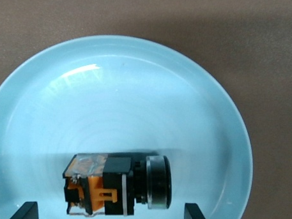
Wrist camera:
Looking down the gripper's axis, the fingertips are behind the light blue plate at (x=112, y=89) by 0.8 cm.
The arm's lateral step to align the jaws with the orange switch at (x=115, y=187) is 0.3 cm right.
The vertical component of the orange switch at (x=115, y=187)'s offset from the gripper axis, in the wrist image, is 2.4 cm up.
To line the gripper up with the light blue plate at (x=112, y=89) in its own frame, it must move 8.4 cm up.
